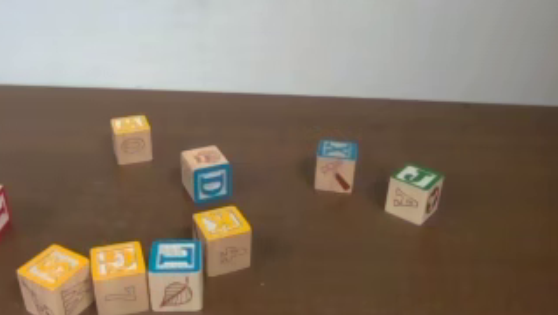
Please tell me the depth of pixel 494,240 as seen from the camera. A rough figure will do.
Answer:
About 41cm
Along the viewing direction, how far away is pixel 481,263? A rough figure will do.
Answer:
About 39cm
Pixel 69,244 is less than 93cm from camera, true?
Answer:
Yes
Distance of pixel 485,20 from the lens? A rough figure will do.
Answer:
About 59cm
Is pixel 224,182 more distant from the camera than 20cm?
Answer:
Yes
